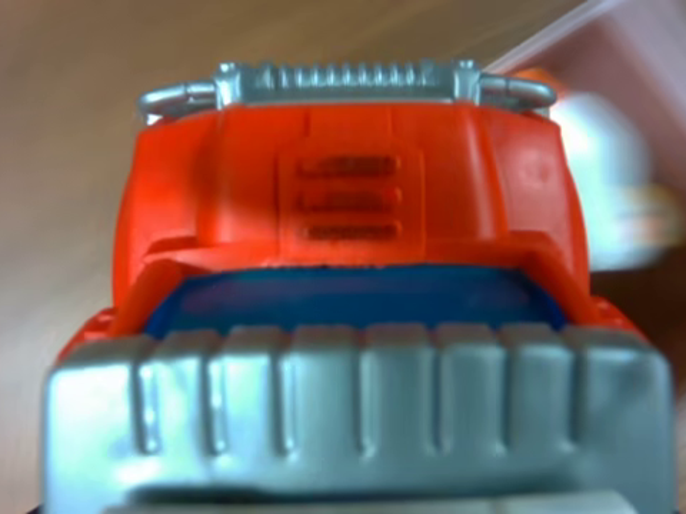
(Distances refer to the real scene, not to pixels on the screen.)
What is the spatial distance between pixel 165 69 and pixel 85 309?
0.163 meters

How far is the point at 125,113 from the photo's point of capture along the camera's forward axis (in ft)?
1.000

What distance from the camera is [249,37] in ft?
1.013

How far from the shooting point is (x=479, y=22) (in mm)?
310

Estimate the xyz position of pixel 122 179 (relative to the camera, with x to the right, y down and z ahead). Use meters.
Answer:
(-0.141, -0.050, 0.302)

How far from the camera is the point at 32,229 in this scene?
0.982 feet

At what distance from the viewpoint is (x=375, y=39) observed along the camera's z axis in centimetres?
30.9

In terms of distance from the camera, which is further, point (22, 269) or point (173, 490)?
point (22, 269)

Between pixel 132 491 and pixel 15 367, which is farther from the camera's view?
pixel 15 367

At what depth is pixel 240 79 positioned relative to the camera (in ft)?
0.280

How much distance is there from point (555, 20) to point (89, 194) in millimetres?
328

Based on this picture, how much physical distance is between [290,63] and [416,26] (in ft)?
0.290

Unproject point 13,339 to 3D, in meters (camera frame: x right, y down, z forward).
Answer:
(-0.205, 0.051, 0.294)

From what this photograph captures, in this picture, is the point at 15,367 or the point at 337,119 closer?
the point at 337,119

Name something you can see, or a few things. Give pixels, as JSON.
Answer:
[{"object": "toy truck", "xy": [346, 186]}]

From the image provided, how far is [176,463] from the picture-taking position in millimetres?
57

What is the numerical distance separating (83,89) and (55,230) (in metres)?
0.094

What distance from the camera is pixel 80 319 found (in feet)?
0.969
